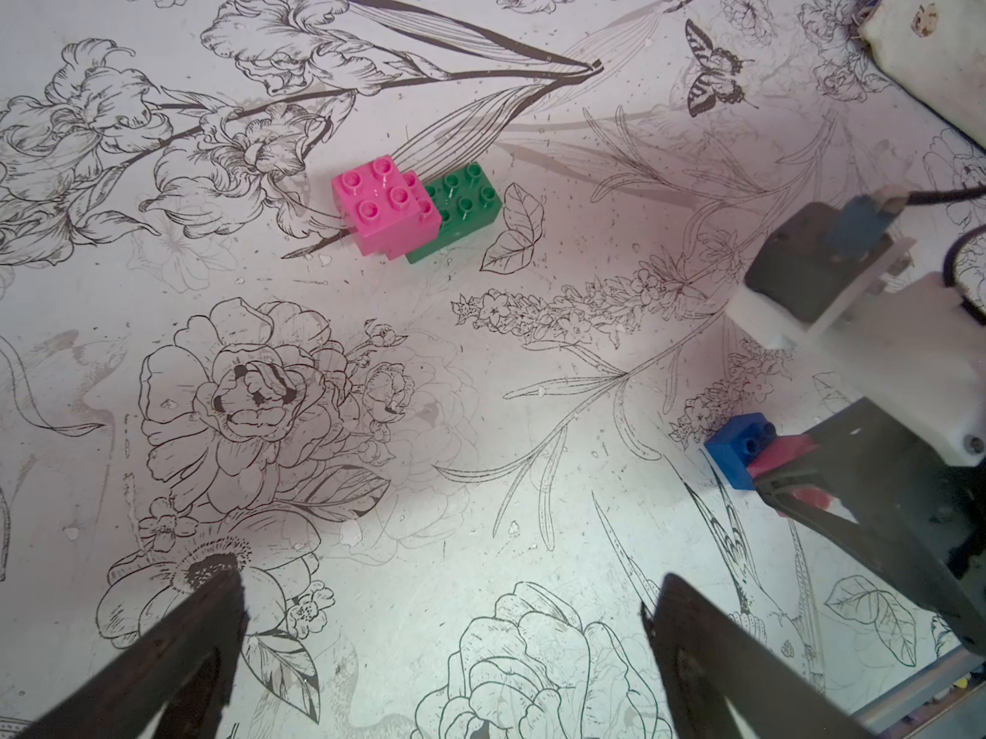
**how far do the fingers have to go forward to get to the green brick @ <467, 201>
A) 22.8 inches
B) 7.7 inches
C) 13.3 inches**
B)

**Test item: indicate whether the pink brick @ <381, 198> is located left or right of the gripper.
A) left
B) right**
A)

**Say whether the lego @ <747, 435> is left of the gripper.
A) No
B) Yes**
A)

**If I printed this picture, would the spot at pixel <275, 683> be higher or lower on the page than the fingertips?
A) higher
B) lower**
B)

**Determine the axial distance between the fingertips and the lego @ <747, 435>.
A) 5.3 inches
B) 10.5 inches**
A)

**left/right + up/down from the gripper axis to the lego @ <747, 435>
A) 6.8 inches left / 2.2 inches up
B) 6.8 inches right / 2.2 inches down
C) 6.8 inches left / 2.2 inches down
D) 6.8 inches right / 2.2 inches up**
B)

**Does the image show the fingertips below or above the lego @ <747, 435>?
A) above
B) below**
B)

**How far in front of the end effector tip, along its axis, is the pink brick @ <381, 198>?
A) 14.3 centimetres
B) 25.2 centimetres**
A)

